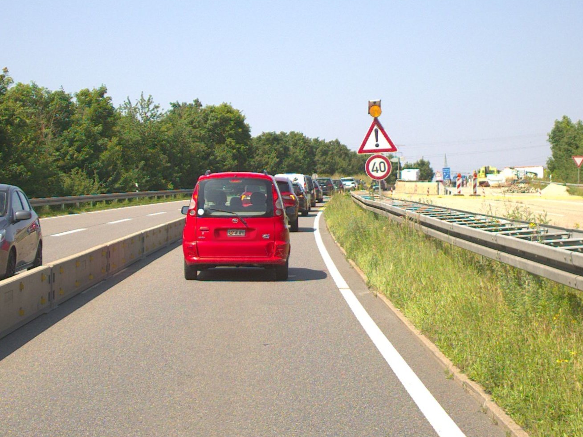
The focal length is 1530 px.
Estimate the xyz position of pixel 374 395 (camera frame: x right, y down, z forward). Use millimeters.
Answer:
(597, 1262, 10977)

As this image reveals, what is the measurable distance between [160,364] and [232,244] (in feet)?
32.7

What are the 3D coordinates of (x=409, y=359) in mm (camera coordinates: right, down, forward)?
(1013, 1206, 13167)

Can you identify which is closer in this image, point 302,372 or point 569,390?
point 569,390

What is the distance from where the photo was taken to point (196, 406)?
1034 centimetres

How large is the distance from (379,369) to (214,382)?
154cm

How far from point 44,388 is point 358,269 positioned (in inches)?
592

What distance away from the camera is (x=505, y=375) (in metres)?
10.5

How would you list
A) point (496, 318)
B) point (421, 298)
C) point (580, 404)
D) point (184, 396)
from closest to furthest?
1. point (580, 404)
2. point (184, 396)
3. point (496, 318)
4. point (421, 298)

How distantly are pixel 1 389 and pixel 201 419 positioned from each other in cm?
198

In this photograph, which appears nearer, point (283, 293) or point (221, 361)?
point (221, 361)

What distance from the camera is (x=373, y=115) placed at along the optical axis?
143ft

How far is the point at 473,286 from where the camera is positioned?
15.7 m

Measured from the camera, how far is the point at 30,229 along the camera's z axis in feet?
73.0

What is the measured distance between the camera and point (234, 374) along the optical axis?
12089 millimetres

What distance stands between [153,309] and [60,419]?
8.40 meters

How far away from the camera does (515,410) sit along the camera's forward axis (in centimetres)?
968

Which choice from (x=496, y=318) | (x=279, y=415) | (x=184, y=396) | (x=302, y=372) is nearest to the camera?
(x=279, y=415)

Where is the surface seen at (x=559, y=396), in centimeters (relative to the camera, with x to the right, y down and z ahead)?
(162, 107, 925)

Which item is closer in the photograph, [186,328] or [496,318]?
[496,318]

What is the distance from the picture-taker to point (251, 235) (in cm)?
2279

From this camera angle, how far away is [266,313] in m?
17.7

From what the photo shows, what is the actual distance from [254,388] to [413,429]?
2030 millimetres
